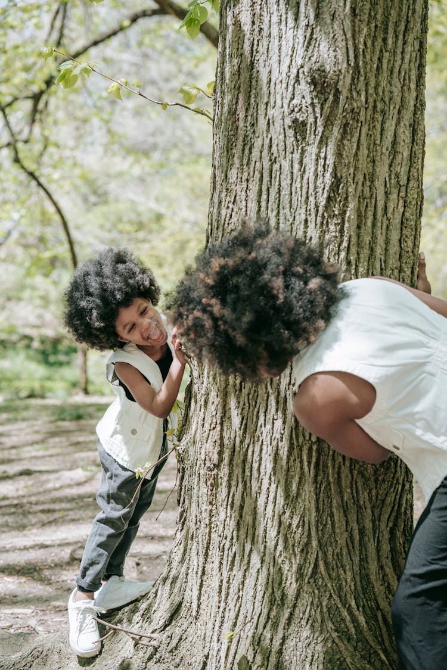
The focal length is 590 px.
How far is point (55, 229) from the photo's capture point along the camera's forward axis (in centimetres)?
1505

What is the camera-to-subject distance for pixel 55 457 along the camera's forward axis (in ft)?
19.8

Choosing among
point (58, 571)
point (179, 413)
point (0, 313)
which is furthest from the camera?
point (0, 313)

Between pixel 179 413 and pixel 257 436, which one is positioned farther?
pixel 179 413

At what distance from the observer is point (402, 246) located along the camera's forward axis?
2.04 meters

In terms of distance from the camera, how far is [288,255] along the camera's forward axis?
1718 mm

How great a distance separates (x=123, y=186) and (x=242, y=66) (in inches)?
614

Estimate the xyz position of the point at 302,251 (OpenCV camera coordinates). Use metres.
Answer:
(0.24, -0.25, 1.76)

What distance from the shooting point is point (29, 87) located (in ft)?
28.4

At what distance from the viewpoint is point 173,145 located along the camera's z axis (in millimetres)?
17375

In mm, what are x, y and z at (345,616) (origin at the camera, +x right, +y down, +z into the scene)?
(407, 940, 1959)

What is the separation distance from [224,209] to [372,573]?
1.37 m

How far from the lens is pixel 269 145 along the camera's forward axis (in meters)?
1.97

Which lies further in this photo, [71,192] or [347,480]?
[71,192]

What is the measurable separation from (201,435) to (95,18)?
29.2ft

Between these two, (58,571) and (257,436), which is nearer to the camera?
(257,436)

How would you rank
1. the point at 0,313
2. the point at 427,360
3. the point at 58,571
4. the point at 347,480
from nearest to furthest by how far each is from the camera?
the point at 427,360, the point at 347,480, the point at 58,571, the point at 0,313

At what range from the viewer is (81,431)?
7215 mm

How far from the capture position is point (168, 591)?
229cm

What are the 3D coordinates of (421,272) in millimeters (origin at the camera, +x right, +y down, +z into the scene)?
(748, -237, 2221)

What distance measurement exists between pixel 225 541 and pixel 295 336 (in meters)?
0.88

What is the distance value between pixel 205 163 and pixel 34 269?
5.75m

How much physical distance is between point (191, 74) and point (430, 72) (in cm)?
785
